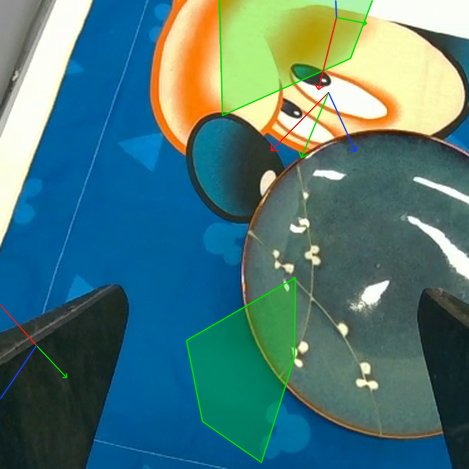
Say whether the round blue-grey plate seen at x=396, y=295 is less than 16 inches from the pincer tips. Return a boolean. true
